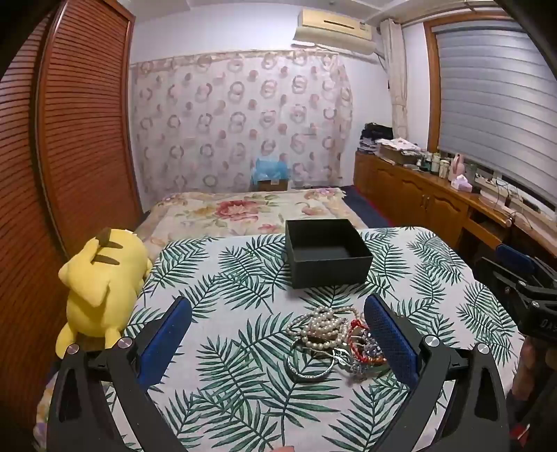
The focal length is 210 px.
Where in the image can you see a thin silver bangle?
[309,368]

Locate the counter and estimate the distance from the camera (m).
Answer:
(244, 278), 0.353 m

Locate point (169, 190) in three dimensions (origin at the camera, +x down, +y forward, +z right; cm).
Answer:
(-49.9, 203.1, -114.8)

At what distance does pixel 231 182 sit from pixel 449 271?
208.2cm

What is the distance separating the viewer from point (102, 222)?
75.6 centimetres

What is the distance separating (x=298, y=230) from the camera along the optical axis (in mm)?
413

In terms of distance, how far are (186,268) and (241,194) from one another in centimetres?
116.9

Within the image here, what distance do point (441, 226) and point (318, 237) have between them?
129.8 cm

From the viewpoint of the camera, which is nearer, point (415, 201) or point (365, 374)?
point (365, 374)

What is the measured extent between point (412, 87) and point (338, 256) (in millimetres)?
2303

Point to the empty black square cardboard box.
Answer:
(327, 256)

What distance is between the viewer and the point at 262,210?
1284 mm

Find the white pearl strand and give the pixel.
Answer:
(323,327)

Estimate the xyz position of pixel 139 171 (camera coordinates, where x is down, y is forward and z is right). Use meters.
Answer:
(-0.692, 1.855, -1.476)

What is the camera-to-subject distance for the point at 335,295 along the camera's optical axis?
0.319 metres

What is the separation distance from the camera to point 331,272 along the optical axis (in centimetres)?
31.9

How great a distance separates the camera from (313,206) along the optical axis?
53.18 inches

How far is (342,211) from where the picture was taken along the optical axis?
1.280m

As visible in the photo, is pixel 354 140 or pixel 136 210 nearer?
pixel 136 210

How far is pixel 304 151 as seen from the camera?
2111 mm
